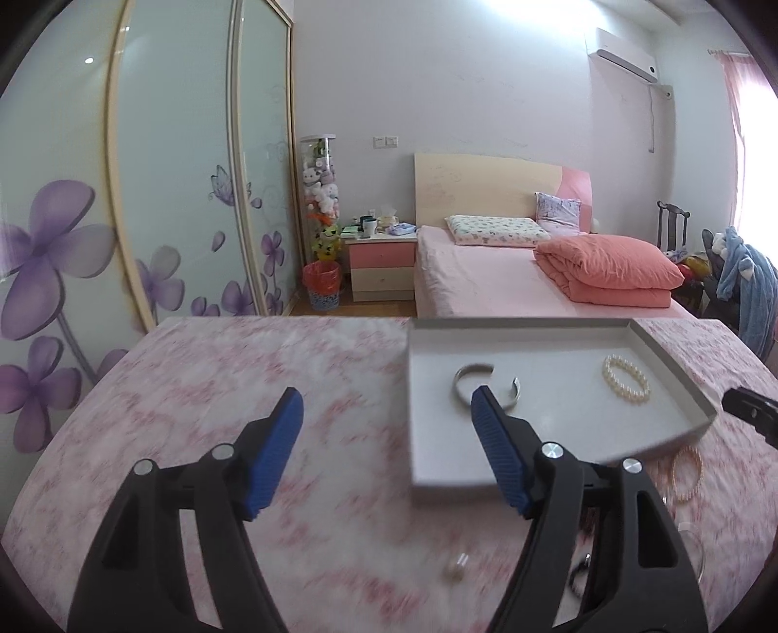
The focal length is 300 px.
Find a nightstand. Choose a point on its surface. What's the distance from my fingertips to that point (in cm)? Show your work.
Where the fingertips would meet: pixel (387, 396), depth ~ 13.1 cm
Nightstand: pixel (382, 260), depth ~ 194.0 cm
Forward = object depth - fingertip depth = 194.0 - 13.1 = 180.9 cm
Right of the fingertips ~ -3.5 cm
Down from the fingertips ~ -41.4 cm
Distance = sqrt(forward**2 + right**2 + down**2) = sqrt(180.9**2 + (-3.5)**2 + (-41.4)**2) = 185.6 cm
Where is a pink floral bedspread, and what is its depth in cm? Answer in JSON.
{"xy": [341, 537], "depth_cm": 15.4}
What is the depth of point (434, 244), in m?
1.739
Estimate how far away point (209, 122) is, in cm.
90.5
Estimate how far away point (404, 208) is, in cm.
211.3
